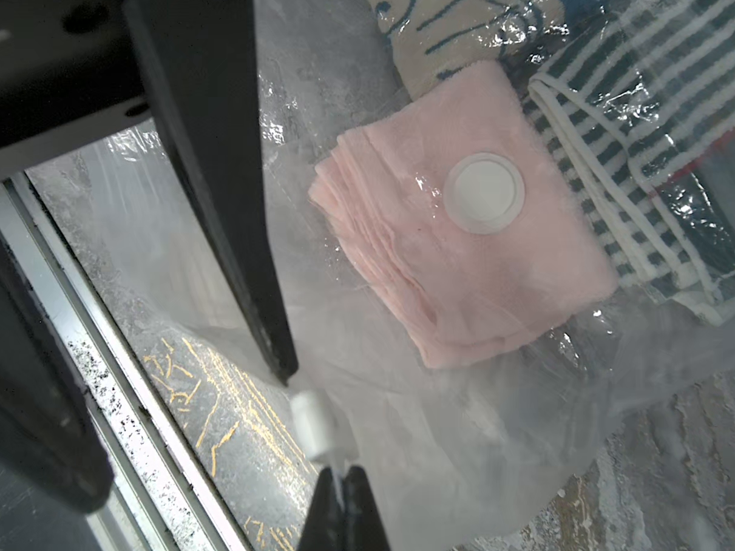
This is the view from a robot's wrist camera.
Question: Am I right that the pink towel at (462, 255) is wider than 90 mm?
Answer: Yes

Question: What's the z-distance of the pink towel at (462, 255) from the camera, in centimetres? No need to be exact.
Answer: Estimated at 29 cm.

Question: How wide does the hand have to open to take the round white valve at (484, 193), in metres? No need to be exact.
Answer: Approximately 0.06 m.

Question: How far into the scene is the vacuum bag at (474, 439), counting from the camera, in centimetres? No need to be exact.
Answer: 29 cm.

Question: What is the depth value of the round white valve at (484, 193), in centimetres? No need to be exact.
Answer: About 29 cm from the camera.

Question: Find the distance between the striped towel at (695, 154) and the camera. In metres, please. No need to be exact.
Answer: 0.30 m from the camera.

